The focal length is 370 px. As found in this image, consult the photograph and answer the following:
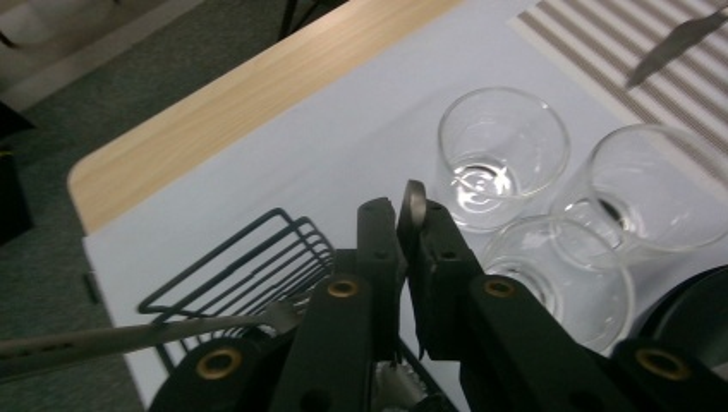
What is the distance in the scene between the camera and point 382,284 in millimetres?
80

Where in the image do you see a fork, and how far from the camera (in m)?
[129,337], 0.136 m

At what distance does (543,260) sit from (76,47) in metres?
1.651

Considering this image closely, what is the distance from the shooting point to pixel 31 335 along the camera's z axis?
97.4 centimetres

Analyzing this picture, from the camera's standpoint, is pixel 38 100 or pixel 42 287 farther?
pixel 38 100

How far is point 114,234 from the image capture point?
1.009ft

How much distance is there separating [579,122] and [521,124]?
100 millimetres

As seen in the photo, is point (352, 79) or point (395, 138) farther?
point (352, 79)

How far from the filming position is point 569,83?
318 millimetres

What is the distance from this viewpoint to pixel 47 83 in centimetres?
125.2

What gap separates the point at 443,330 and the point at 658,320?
0.211 m

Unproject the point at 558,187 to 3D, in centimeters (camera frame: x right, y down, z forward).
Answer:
(14.8, -1.4, 28.3)

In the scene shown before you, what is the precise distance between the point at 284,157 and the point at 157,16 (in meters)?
1.357

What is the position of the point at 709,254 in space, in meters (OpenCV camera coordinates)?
(0.242, 0.034, 0.259)

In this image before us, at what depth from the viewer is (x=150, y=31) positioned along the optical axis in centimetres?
128.9

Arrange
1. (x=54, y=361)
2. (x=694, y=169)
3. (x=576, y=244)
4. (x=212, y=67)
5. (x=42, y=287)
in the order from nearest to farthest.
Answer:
(x=54, y=361), (x=576, y=244), (x=694, y=169), (x=42, y=287), (x=212, y=67)

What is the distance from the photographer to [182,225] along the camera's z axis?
11.99 inches

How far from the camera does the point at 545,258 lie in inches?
10.25
